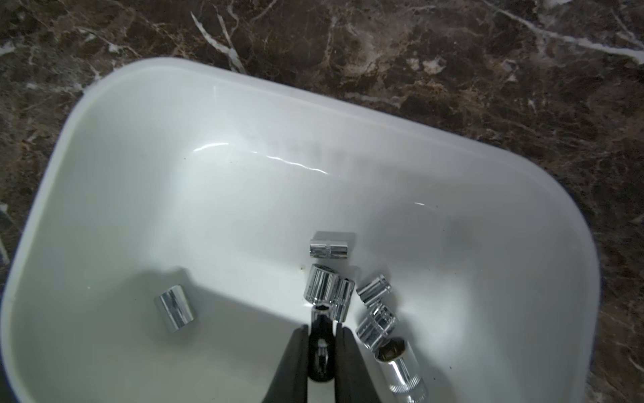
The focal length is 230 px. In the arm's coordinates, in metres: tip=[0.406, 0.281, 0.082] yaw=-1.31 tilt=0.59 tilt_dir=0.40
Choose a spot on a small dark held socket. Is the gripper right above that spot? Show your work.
Small dark held socket: pixel (320, 314)
Spot straight below the gripper: (320, 335)
Offset right in the picture ≈ 0.000 m
Offset up in the picture ≈ 0.007 m
Picture right, in the arm's axes = (cos(yaw), sin(yaw)) = (cos(-1.31), sin(-1.31)) = (0.258, -0.966)
Picture up, in the arm's axes = (-sin(yaw), cos(yaw)) = (0.966, 0.258)
Move = offset right · picture right + offset up · picture up = 0.000 · (0.258, -0.966) + 0.007 · (0.966, 0.258) = (0.007, 0.002) m
New position = tip + move = (0.406, 0.281) + (0.007, 0.002) = (0.413, 0.283) m
Distance to move = √(0.007² + 0.002²) = 0.007 m
Lined up (within 0.02 m)? 0.007 < 0.02, so yes
